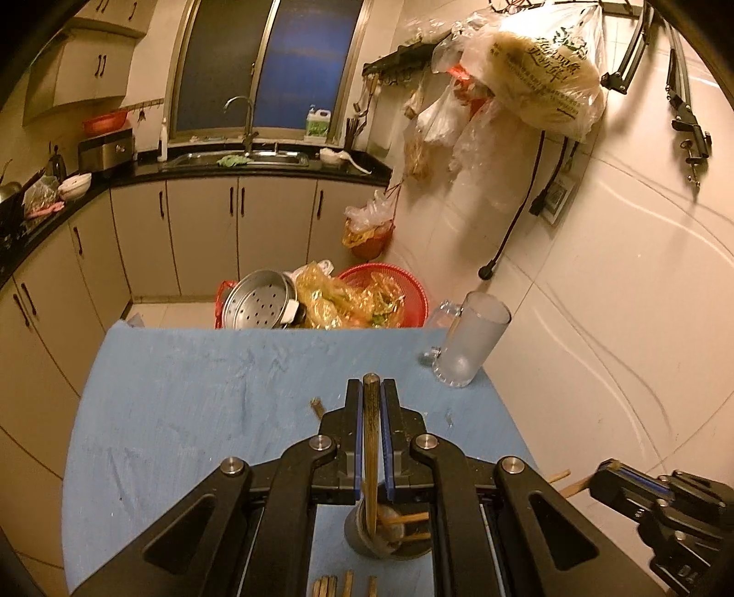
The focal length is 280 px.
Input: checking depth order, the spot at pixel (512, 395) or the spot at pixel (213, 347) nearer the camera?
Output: the spot at pixel (213, 347)
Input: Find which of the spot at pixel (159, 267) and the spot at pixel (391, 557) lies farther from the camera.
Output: the spot at pixel (159, 267)
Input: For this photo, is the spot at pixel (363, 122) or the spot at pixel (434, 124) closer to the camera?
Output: the spot at pixel (434, 124)
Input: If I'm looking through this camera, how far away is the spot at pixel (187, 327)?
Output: 50.3 in
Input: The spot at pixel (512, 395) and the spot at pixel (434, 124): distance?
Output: 29.6 in
